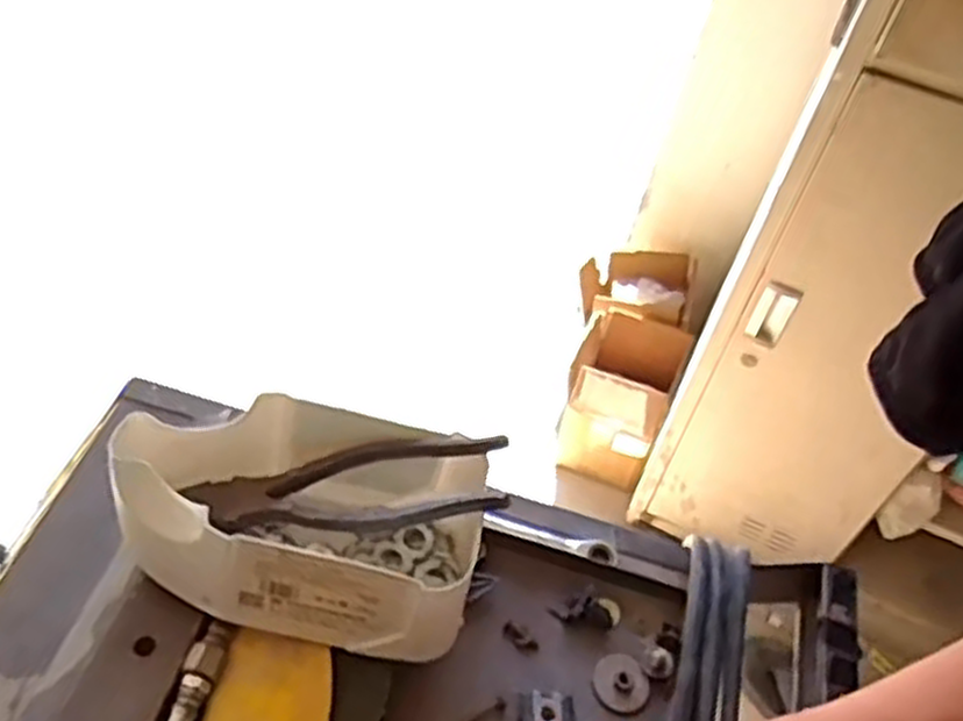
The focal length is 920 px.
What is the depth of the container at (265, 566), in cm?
45.7
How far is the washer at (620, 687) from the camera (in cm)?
49.7
